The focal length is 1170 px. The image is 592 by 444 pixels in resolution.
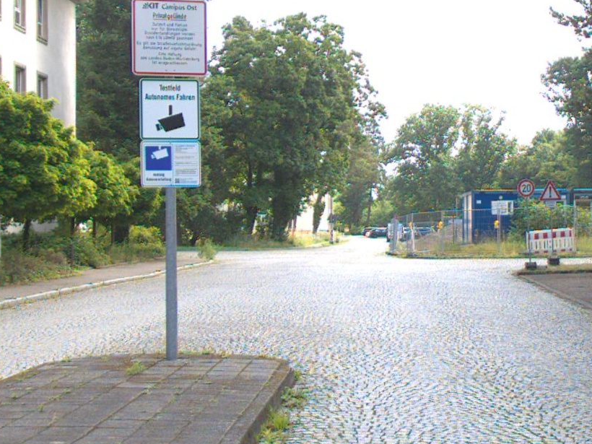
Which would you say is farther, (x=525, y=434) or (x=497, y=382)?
(x=497, y=382)

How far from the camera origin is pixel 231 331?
667 inches

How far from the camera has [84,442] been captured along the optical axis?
7.63 meters

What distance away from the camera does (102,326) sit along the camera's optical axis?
1846cm

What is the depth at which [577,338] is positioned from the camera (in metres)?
16.9

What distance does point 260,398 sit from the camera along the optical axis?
9.35 metres

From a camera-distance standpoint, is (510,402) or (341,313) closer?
(510,402)

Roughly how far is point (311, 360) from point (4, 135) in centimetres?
1922

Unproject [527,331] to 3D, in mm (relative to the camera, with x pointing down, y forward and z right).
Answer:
(1634, 18037, 3625)

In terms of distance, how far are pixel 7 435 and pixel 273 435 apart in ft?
5.83

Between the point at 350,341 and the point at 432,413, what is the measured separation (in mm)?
5932

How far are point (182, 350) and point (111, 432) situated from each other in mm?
6284

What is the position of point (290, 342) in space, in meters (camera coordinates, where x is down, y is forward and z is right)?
(1.52, 15.52, -0.07)

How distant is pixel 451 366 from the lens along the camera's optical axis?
13.2 meters

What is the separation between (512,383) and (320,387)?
2099 mm

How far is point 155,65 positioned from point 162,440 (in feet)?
16.7

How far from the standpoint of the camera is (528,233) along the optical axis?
1960 inches

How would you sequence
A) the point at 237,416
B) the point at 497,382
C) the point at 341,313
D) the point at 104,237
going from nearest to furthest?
the point at 237,416 < the point at 497,382 < the point at 341,313 < the point at 104,237

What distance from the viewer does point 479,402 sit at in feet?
34.9

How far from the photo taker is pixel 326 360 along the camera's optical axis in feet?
44.1

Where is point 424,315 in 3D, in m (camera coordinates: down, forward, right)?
(1.57, 20.38, 2.26)

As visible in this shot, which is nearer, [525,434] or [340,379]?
[525,434]

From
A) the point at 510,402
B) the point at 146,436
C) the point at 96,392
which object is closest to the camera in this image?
the point at 146,436
